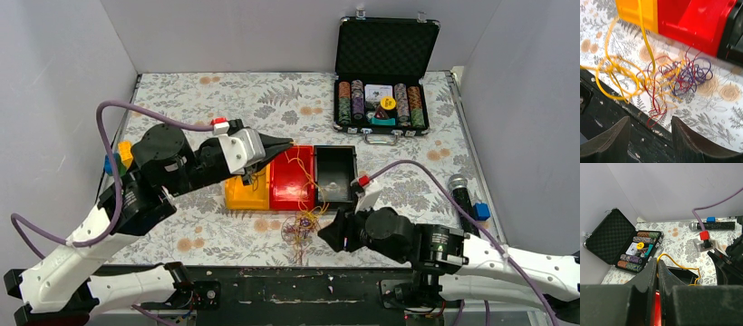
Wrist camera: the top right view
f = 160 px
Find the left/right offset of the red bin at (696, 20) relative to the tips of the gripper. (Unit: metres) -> 0.086 m to the right
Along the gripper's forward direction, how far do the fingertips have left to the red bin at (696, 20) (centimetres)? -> 22.8 cm
